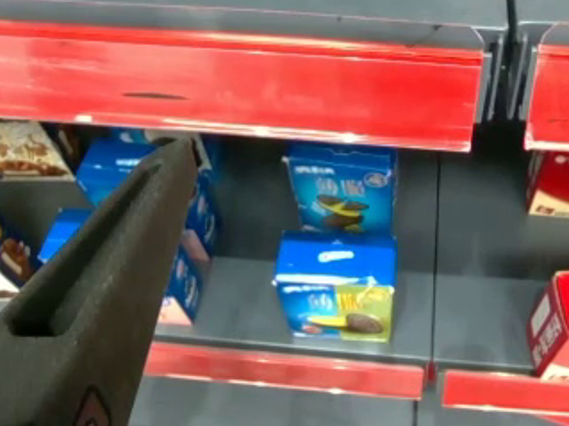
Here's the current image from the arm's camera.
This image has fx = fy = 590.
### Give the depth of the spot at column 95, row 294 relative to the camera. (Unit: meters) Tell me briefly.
That's 0.090 m.

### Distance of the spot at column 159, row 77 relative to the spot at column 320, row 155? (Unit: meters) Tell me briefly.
About 0.311 m.

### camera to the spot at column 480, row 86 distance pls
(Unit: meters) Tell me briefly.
0.204 m or so.

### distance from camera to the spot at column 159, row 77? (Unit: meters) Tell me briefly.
Approximately 0.233 m.

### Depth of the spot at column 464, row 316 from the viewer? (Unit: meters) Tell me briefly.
Approximately 0.570 m.

